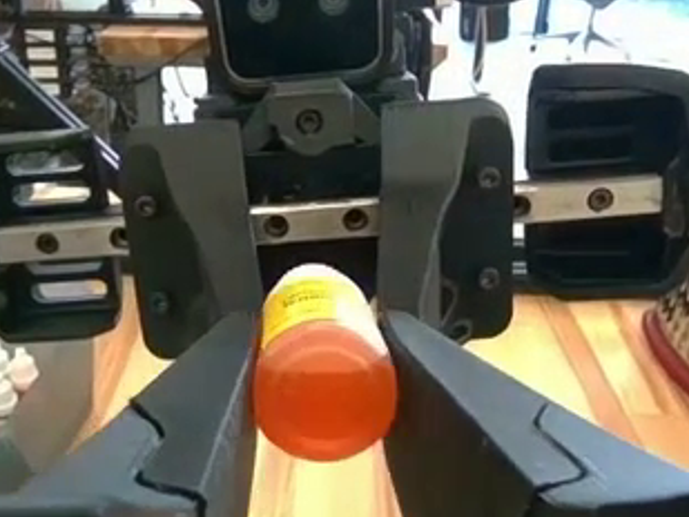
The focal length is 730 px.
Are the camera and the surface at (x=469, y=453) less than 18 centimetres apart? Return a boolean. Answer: True
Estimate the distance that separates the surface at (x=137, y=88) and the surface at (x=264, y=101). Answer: ~157.4 centimetres.
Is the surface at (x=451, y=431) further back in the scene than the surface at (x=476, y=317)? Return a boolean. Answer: False
